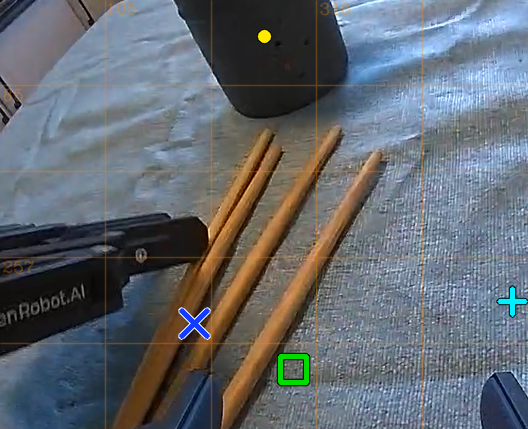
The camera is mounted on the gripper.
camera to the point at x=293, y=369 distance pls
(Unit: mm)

160

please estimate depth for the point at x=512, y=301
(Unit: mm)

141

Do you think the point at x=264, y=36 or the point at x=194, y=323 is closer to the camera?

point at x=194, y=323

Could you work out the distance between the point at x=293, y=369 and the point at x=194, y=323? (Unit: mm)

50

